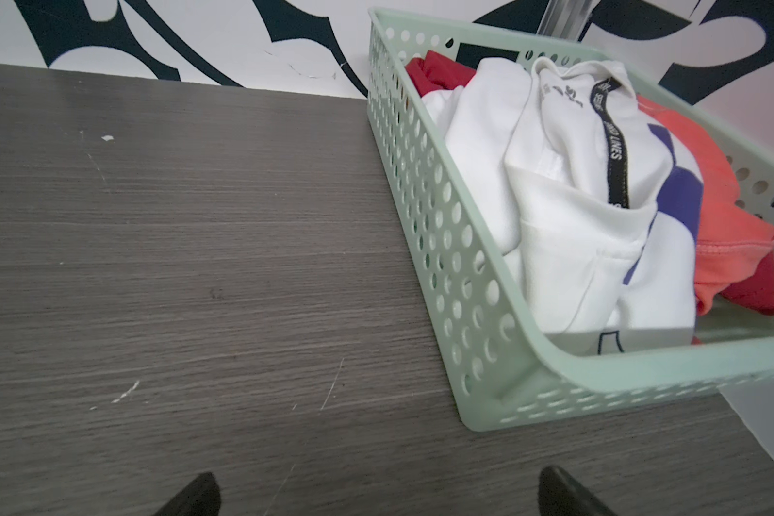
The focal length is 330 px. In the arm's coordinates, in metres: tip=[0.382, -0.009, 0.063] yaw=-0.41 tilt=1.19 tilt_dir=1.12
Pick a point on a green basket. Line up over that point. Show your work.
Green basket: at (517, 381)
Spot straight below the gripper: (366, 515)
Error right in the picture ≈ 0.046 m
Error up in the picture ≈ 0.028 m
Picture right, in the arm's axes = (cos(yaw), sin(yaw)) = (cos(-0.41), sin(-0.41)) = (0.917, -0.399)
Picture up, in the arm's axes = (-sin(yaw), cos(yaw)) = (0.399, 0.917)
Move = error right × picture right + error up × picture up = 0.046 × (0.917, -0.399) + 0.028 × (0.399, 0.917) = (0.053, 0.007) m
New position = tip + move = (0.382, -0.009) + (0.053, 0.007) = (0.435, -0.002) m
Length of the move = √(0.053² + 0.007²) = 0.053 m
Lined up already (within 0.02 m)? 0.053 ≥ 0.02, so no
